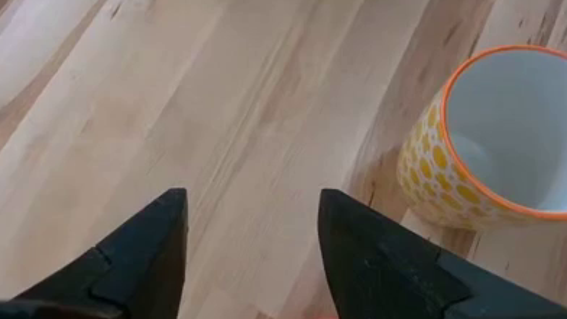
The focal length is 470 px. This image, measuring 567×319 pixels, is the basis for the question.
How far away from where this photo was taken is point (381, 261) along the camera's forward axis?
0.257 ft

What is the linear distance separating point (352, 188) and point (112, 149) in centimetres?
16.7

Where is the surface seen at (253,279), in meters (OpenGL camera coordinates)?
(-0.020, -0.076, -0.302)

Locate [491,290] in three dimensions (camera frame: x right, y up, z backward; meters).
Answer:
(0.027, -0.017, -0.067)

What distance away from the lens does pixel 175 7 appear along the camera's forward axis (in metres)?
0.350

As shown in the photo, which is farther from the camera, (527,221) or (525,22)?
(525,22)

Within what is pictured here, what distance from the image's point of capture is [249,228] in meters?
0.310

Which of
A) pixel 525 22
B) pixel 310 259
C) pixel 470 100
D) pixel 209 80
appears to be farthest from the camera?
pixel 525 22

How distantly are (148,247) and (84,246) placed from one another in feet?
0.836

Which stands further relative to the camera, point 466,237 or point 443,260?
point 466,237

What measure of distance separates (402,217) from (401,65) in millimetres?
110

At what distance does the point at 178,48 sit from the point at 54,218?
0.151m

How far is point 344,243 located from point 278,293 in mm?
221

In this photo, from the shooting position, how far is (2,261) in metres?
0.290

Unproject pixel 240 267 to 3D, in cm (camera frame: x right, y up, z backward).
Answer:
(-2.8, -6.9, -30.3)

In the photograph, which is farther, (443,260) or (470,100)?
(470,100)

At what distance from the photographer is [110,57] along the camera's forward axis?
33.5 centimetres

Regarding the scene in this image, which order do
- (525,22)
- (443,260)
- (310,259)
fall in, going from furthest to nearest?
(525,22)
(310,259)
(443,260)

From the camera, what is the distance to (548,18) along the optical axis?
37.0 cm

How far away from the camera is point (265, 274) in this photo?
303 millimetres

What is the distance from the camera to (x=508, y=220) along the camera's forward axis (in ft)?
0.774

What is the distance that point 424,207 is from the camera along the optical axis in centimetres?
29.9
